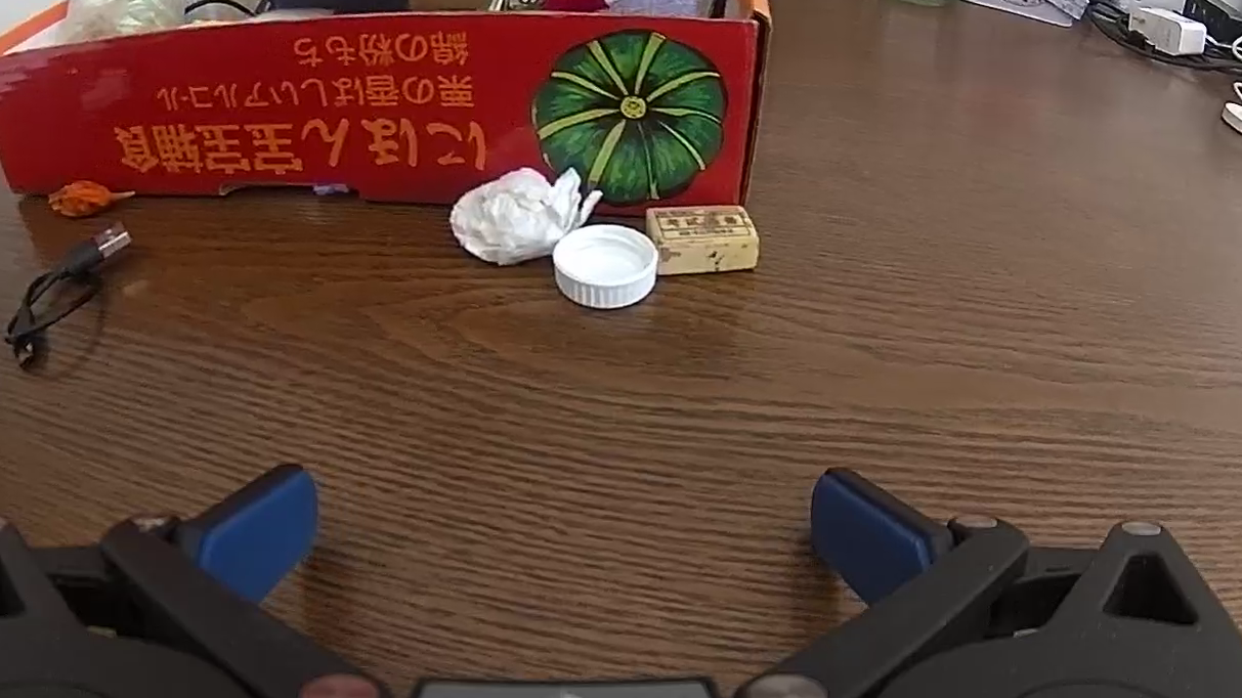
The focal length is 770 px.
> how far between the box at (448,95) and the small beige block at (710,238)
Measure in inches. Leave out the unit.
4
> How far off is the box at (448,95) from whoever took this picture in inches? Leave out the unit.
9
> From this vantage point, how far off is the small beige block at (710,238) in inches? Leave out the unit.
9
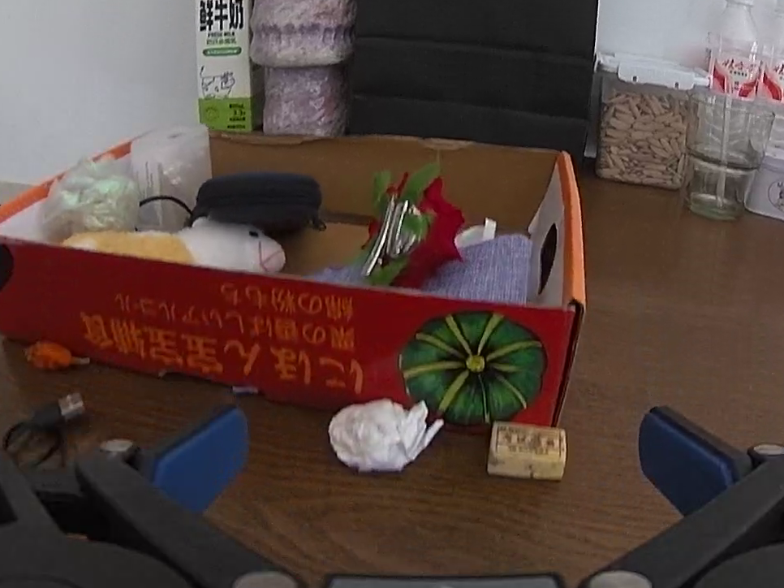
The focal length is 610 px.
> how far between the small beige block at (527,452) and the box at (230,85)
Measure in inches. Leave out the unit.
25
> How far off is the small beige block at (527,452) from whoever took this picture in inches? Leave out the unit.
9
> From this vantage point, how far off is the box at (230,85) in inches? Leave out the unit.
27
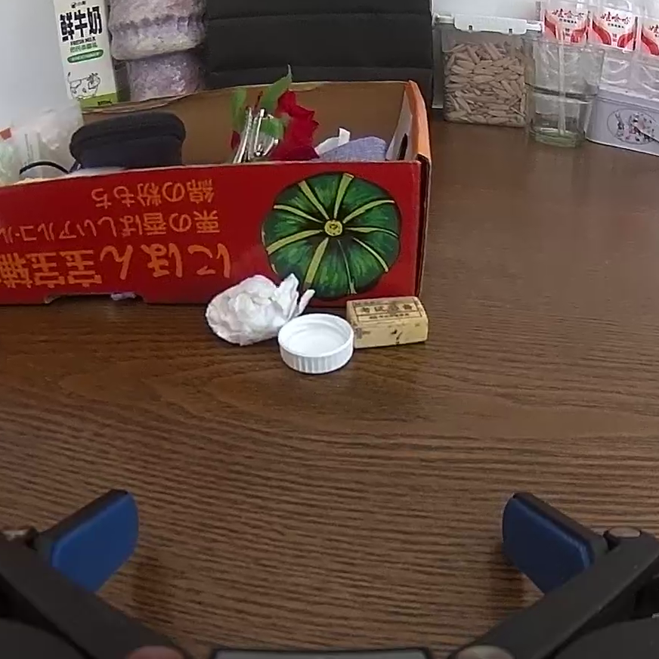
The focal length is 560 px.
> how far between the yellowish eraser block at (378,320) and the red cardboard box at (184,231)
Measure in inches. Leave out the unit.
4
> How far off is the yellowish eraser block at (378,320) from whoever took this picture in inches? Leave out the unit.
9
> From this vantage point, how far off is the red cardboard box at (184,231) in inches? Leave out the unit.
10
